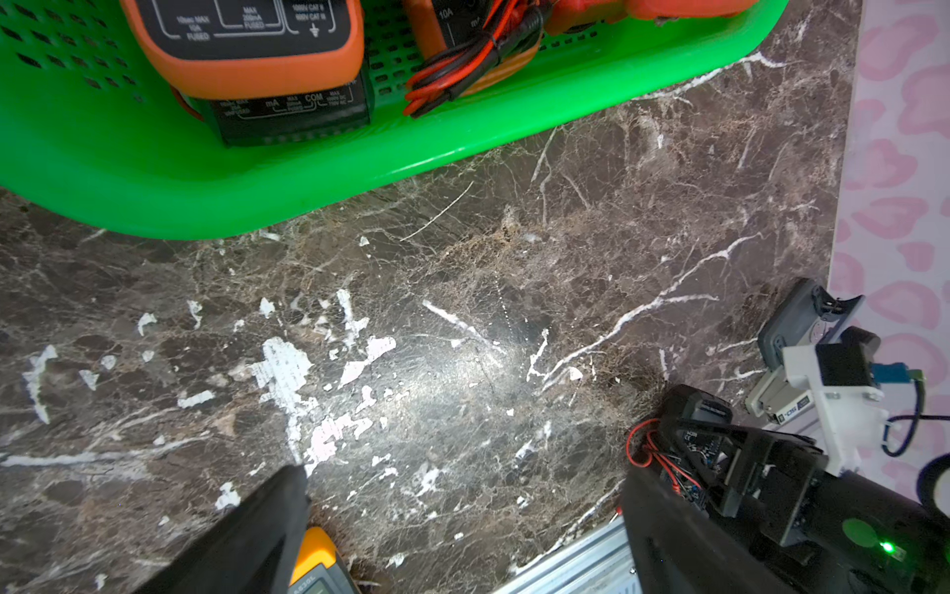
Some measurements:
Question: whats the distance gripper tips -> the bright green perforated plastic basket near (x=308, y=174)
Answer: Distance is 109 millimetres.

